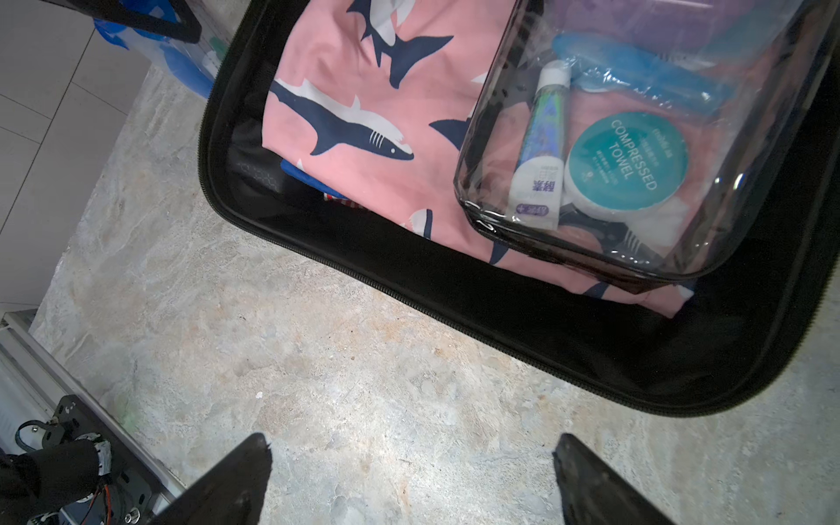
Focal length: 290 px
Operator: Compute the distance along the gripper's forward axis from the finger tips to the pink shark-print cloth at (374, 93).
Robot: 203mm.
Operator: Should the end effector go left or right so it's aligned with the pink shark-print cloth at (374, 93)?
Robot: Left.
